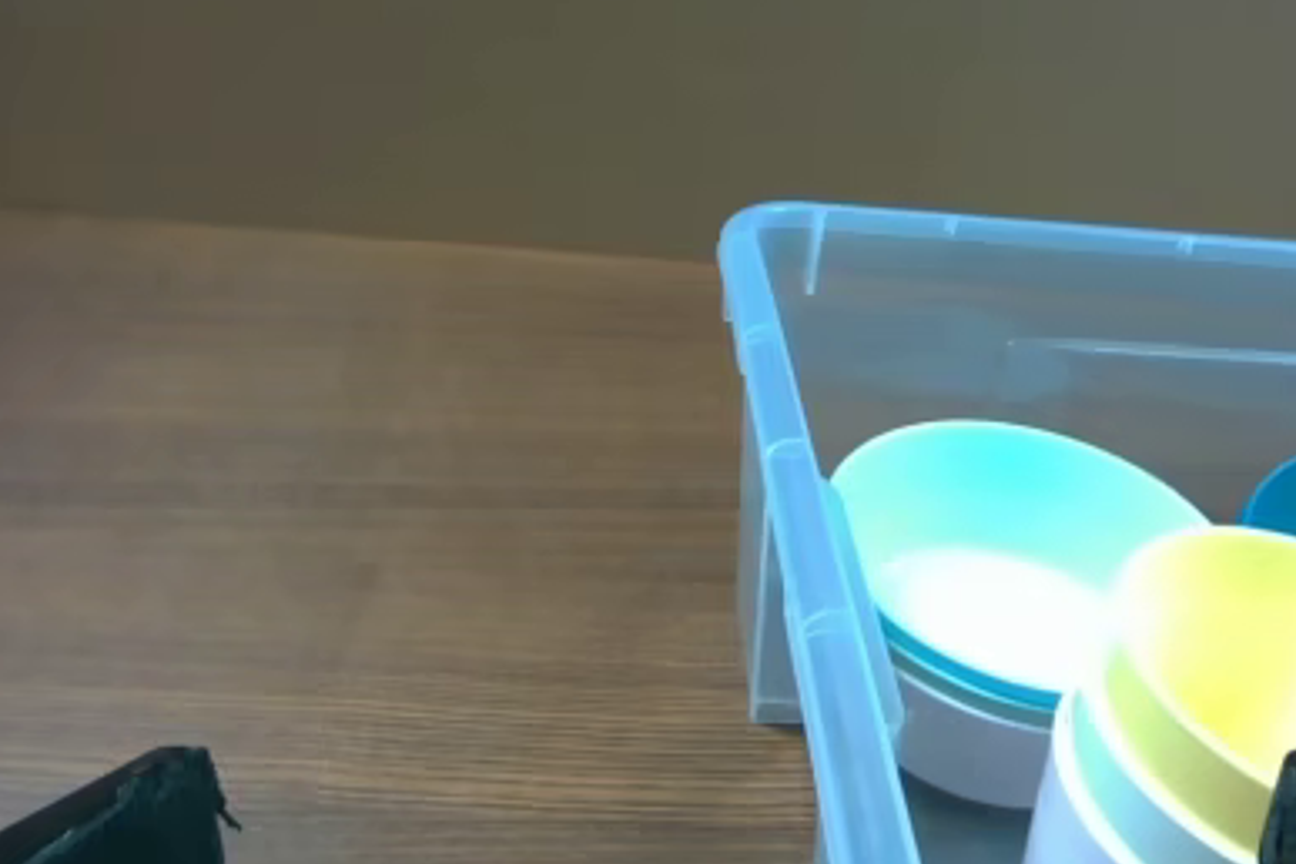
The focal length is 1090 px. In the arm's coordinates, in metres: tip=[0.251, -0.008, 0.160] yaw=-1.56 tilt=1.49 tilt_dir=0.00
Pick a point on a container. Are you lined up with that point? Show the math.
Container: pixel (828, 617)
Where the gripper would land if it went straight down: below the picture
Offset right in the picture ≈ 0.019 m
Offset up in the picture ≈ 0.075 m
Picture right, in the arm's axes = (cos(yaw), sin(yaw)) = (cos(-1.56), sin(-1.56)) = (0.011, -1.000)
Picture up, in the arm's axes = (-sin(yaw), cos(yaw)) = (1.000, 0.011)
Move = offset right · picture right + offset up · picture up = 0.019 · (0.011, -1.000) + 0.075 · (1.000, 0.011) = (0.075, -0.018) m
Goal = tip + move = (0.251, -0.008) + (0.075, -0.018) = (0.326, -0.026) m
Length of the move = √(0.075² + (-0.018)²) = 0.077 m
Lined up (within 0.02 m)? 0.077 ≥ 0.02, so no
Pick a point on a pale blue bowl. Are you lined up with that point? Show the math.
Pale blue bowl: pixel (1019, 567)
Where the gripper would land if it went straight down: below the picture
Offset right in the picture ≈ 0.107 m
Offset up in the picture ≈ 0.221 m
Picture right, in the arm's axes = (cos(yaw), sin(yaw)) = (cos(-1.56), sin(-1.56)) = (0.011, -1.000)
Picture up, in the arm's axes = (-sin(yaw), cos(yaw)) = (1.000, 0.011)
Move = offset right · picture right + offset up · picture up = 0.107 · (0.011, -1.000) + 0.221 · (1.000, 0.011) = (0.222, -0.105) m
Goal = tip + move = (0.251, -0.008) + (0.222, -0.105) = (0.473, -0.113) m
Length of the move = √(0.222² + (-0.105)²) = 0.246 m
Lined up (within 0.02 m)? 0.246 ≥ 0.02, so no
